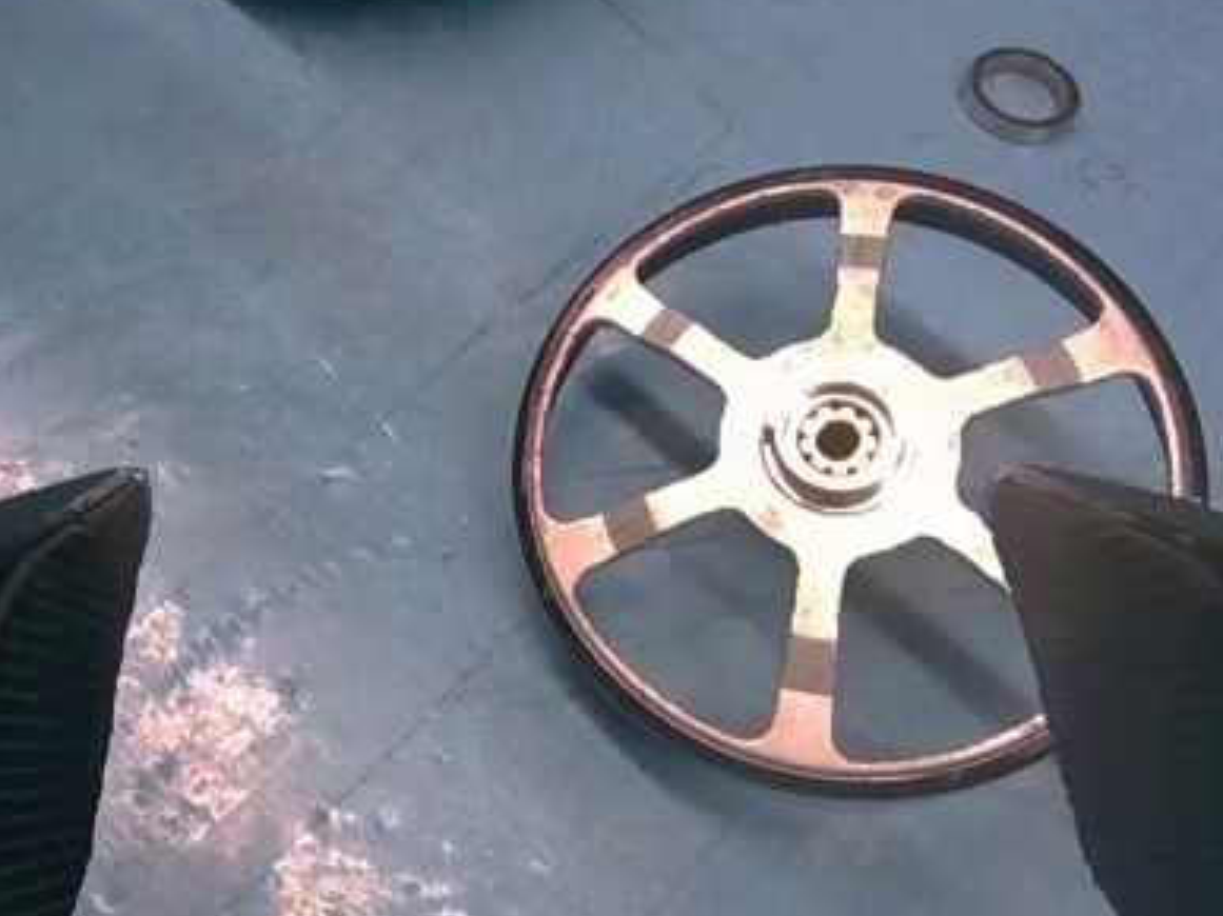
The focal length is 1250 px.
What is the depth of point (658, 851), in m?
0.163
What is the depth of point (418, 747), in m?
0.168
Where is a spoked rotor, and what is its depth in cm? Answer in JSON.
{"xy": [839, 437], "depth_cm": 17.0}
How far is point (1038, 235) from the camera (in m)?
0.172
